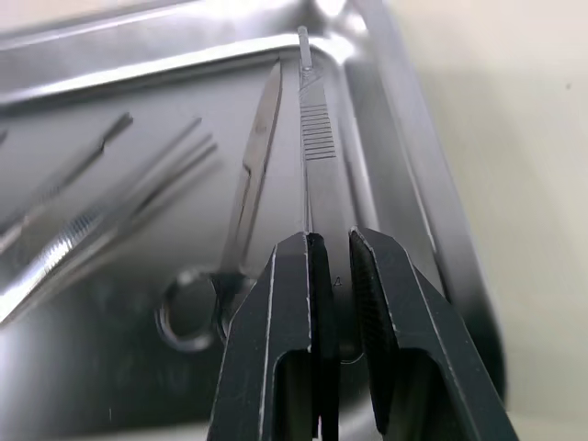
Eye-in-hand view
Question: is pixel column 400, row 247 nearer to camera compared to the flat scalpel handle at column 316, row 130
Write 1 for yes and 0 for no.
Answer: 1

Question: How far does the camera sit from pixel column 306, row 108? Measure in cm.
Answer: 13.5cm.

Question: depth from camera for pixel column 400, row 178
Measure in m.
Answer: 0.115m.

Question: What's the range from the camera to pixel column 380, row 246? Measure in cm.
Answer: 7.8cm.

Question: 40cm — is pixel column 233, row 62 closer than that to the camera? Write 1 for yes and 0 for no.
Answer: 1

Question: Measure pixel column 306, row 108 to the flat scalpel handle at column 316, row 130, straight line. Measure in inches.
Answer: 0.5in.

